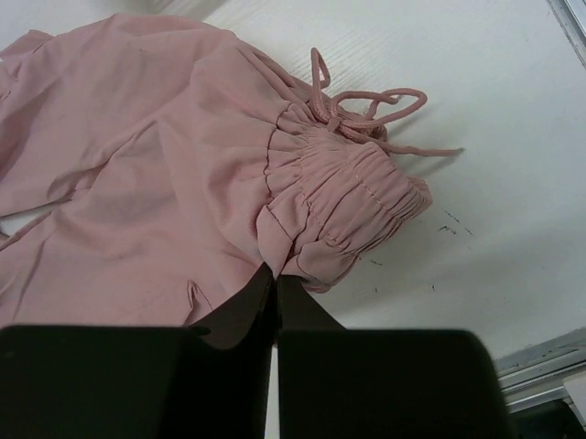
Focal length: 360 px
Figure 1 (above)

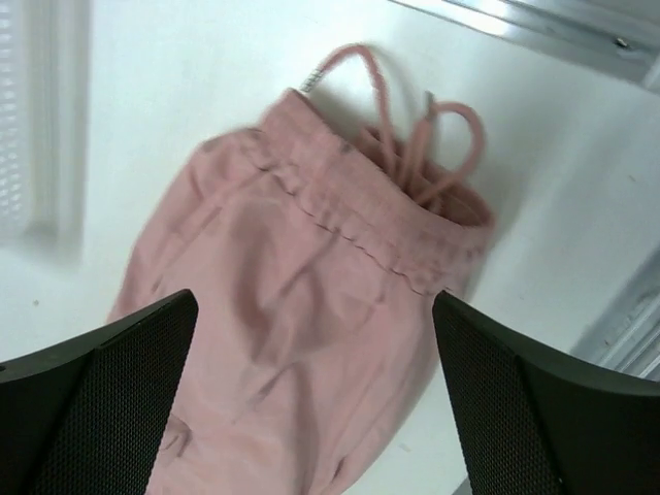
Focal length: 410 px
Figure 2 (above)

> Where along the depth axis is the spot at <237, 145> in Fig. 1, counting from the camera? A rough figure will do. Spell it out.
Eighteen centimetres.
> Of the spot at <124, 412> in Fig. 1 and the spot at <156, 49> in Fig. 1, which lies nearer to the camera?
The spot at <124, 412> in Fig. 1.
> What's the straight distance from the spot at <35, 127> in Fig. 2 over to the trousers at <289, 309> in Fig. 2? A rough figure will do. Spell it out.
Twenty-eight centimetres.
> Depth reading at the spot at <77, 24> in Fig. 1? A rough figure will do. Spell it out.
Thirty-seven centimetres.
